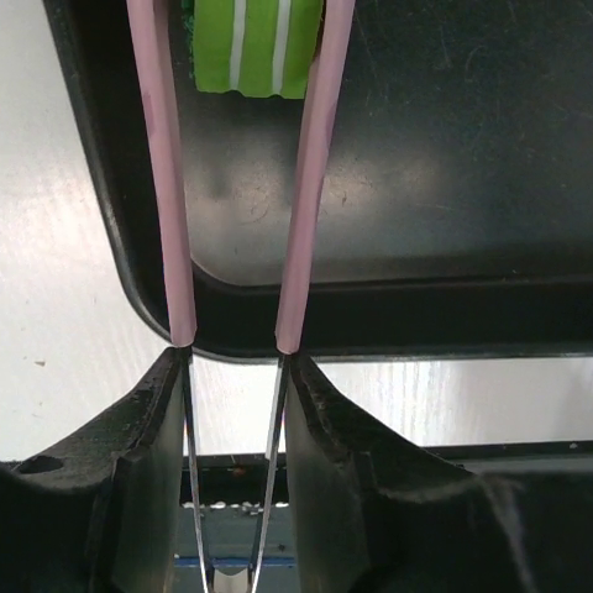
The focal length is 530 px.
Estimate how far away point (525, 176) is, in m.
0.164
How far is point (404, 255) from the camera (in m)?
0.184
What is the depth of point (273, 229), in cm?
18.0
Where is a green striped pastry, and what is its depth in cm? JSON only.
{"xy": [255, 42], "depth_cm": 10.7}
